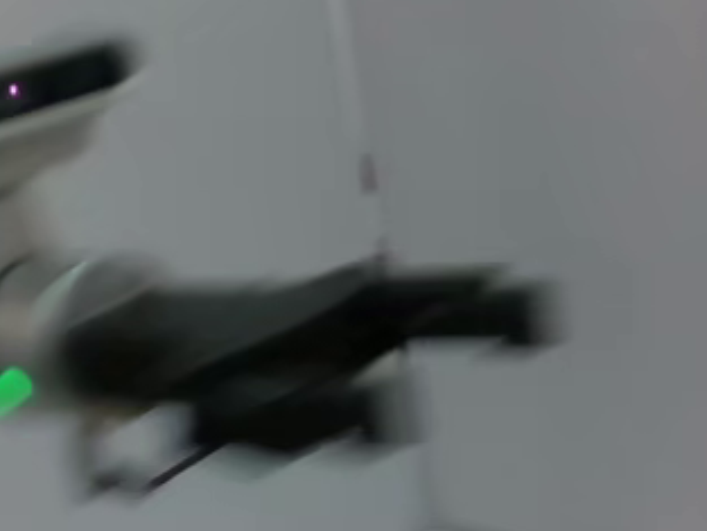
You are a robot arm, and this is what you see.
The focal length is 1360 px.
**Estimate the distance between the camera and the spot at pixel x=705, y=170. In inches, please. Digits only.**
29.9

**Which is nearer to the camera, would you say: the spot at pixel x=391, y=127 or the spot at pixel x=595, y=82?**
spot at pixel x=595, y=82

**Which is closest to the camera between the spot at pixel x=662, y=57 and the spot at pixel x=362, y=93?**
spot at pixel x=662, y=57

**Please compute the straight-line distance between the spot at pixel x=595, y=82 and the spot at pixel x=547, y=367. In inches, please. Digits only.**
7.8

